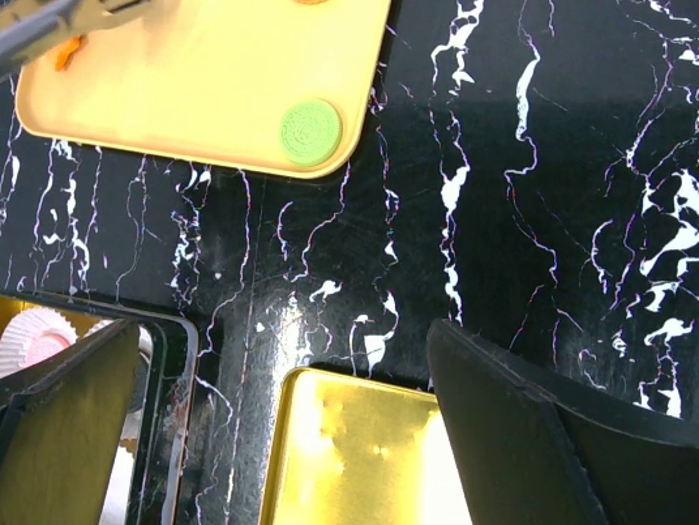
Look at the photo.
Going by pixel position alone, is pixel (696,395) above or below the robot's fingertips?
Below
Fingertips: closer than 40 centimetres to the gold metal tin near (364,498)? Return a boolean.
True
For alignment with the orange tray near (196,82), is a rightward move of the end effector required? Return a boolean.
False
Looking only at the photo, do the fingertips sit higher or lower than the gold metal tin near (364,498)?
Higher
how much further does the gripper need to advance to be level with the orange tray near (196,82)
0.271 metres
